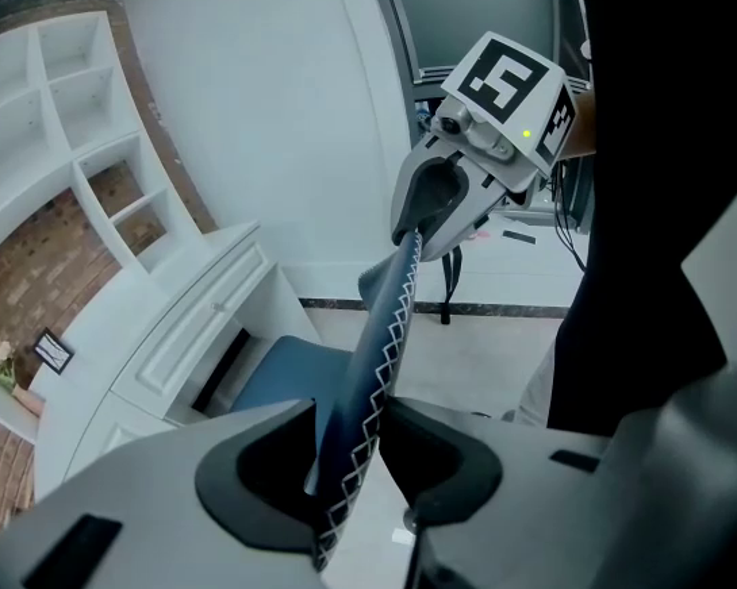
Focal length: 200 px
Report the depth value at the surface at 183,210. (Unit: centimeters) 59 cm
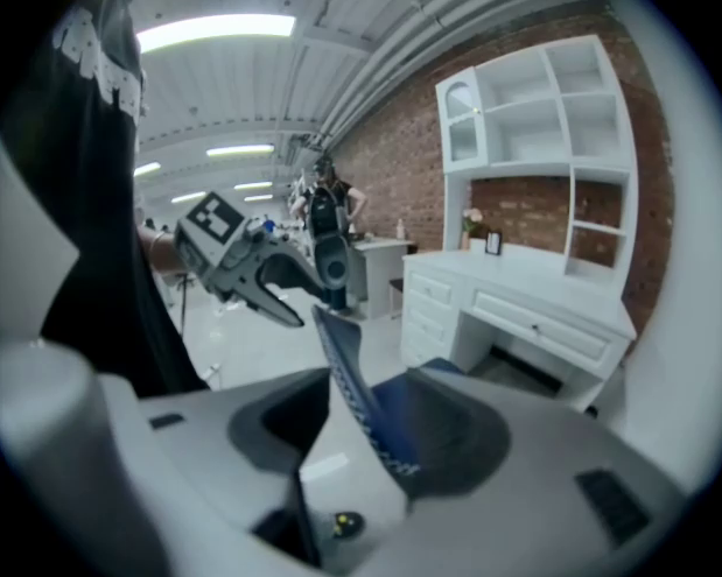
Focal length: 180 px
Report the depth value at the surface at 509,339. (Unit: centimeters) 100 cm
